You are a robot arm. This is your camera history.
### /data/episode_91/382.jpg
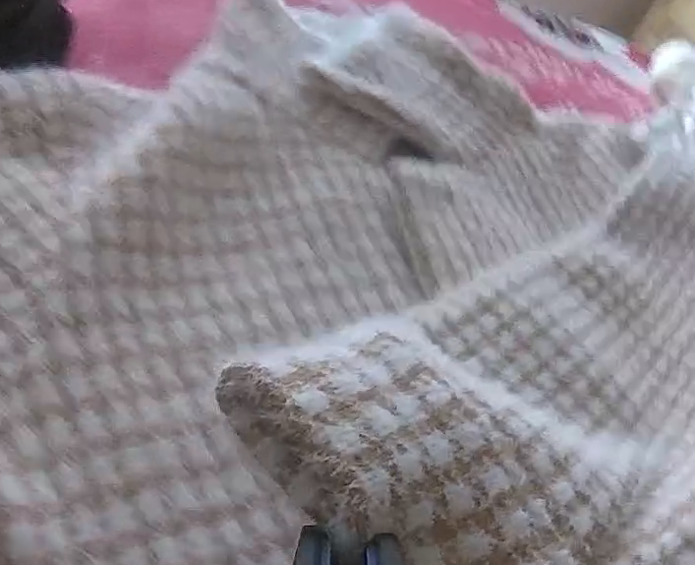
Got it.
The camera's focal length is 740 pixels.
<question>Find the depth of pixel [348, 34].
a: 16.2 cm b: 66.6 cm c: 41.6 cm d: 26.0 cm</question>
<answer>c</answer>
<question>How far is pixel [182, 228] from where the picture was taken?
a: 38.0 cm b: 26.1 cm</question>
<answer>b</answer>
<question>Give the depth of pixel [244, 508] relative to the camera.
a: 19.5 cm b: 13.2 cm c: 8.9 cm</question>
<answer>a</answer>
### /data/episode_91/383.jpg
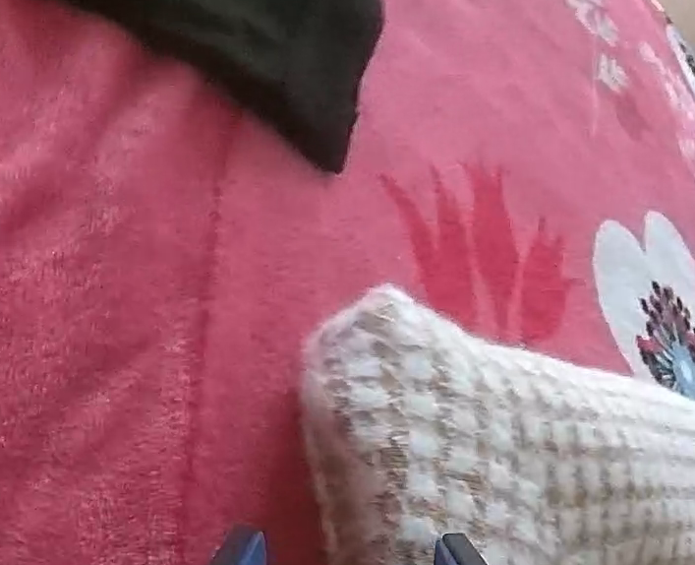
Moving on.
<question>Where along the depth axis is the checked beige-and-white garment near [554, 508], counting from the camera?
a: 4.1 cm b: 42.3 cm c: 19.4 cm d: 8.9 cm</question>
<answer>c</answer>
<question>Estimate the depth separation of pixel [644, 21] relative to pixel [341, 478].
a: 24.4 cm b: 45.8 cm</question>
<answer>b</answer>
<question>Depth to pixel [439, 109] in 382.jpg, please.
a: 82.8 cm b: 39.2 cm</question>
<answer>b</answer>
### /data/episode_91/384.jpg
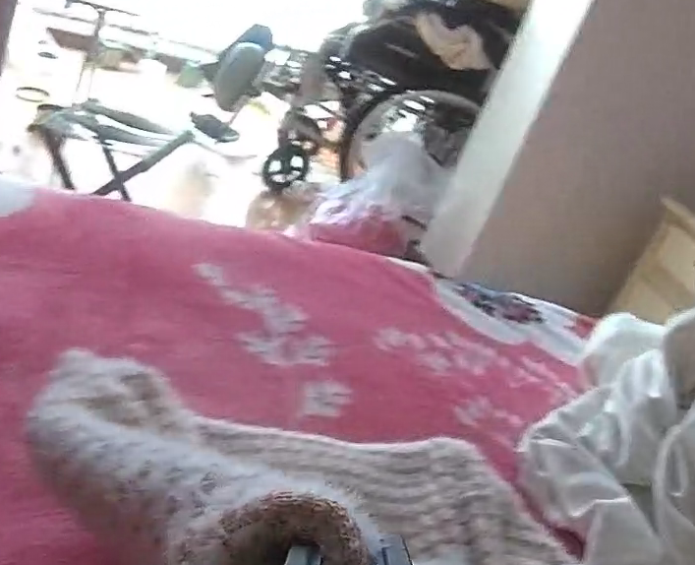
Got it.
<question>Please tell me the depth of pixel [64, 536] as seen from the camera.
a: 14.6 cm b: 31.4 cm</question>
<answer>b</answer>
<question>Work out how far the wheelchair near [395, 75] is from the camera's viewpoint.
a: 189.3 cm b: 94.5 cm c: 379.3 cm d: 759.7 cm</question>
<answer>a</answer>
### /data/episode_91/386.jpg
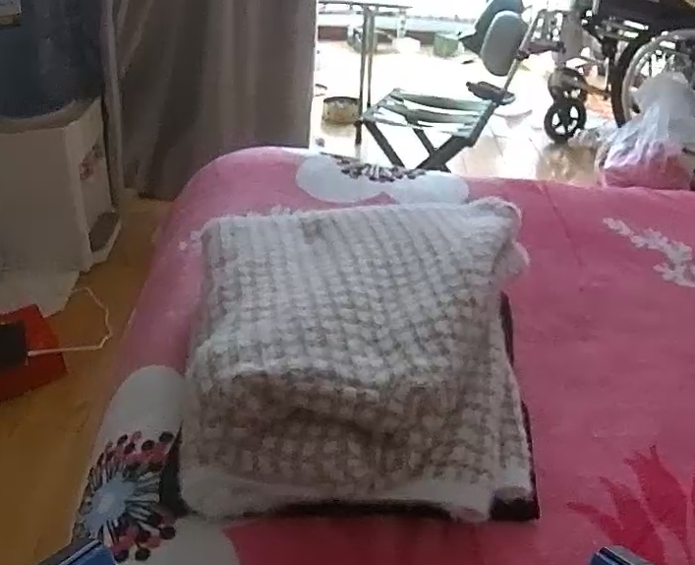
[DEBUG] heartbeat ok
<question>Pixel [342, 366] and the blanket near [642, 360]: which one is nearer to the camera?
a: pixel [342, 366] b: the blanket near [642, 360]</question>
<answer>a</answer>
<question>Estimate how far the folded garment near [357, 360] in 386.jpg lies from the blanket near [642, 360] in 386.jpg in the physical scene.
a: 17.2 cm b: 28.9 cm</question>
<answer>b</answer>
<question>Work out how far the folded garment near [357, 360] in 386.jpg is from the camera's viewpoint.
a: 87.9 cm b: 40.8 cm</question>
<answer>b</answer>
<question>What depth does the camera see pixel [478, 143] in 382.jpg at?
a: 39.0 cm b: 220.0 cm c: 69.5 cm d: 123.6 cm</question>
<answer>a</answer>
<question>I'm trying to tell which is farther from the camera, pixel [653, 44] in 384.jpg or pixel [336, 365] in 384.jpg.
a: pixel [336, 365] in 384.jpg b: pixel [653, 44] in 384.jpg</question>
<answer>b</answer>
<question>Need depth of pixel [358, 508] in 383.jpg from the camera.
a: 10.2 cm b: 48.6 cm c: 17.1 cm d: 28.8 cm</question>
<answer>c</answer>
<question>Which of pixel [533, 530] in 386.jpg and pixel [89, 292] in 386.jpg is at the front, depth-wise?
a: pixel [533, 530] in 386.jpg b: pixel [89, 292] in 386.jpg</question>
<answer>a</answer>
